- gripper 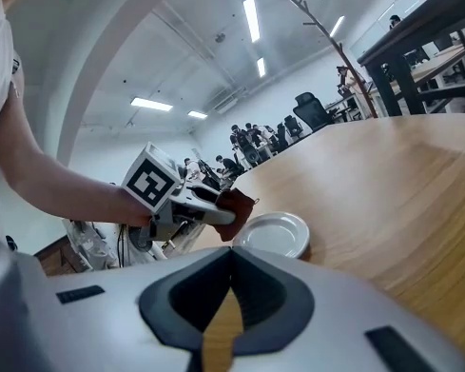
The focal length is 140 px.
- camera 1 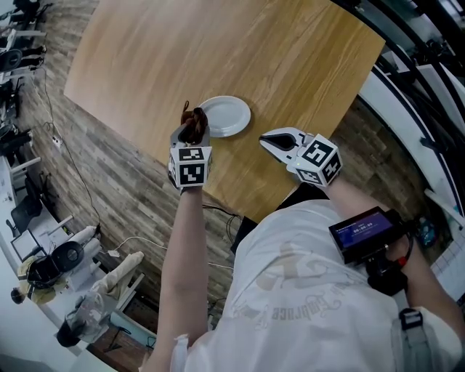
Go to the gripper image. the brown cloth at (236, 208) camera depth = 0.3 m.
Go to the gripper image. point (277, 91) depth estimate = 4.6 m.
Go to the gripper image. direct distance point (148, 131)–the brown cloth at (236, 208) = 5.2 m.
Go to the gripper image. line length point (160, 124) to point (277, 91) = 4.5 m.
